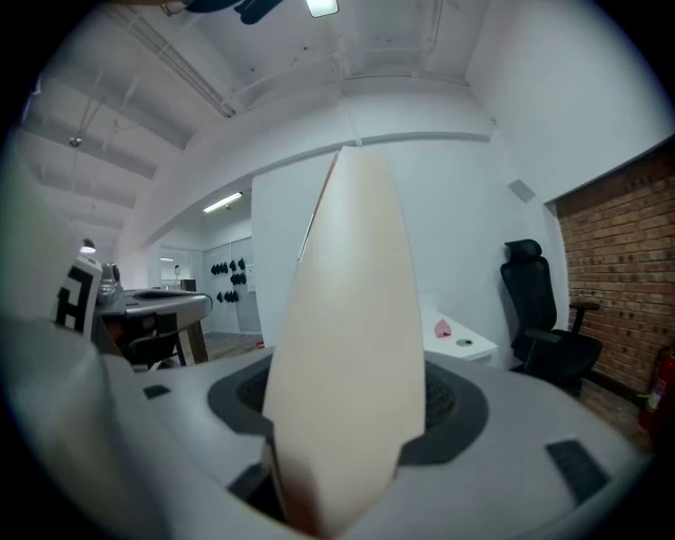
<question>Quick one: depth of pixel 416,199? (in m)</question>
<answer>Around 1.06 m</answer>
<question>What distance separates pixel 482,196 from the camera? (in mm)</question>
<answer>Around 954 mm</answer>
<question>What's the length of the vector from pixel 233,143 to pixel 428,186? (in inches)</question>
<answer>Around 85 in</answer>
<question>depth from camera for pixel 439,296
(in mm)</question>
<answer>Around 998 mm</answer>
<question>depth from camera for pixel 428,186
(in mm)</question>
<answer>Around 1042 mm</answer>
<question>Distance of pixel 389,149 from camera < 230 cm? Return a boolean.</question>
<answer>True</answer>
